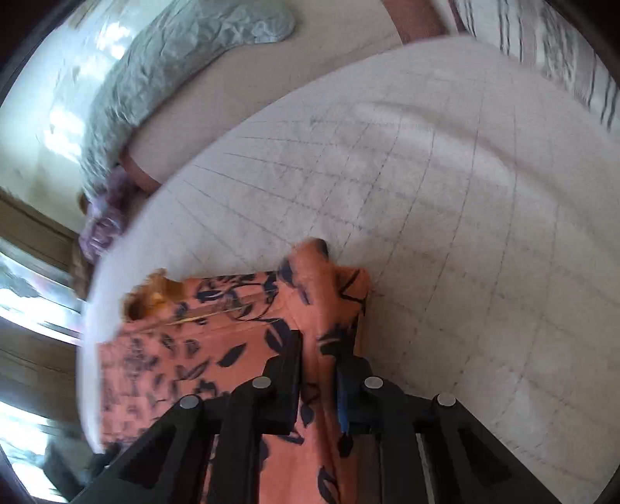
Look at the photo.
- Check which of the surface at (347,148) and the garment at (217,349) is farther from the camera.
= surface at (347,148)
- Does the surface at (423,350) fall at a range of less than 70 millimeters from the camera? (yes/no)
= no
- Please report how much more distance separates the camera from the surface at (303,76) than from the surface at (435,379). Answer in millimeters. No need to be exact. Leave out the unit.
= 194
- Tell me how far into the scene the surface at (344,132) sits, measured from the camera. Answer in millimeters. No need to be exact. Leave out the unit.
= 223
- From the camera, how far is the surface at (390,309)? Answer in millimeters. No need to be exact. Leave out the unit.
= 140
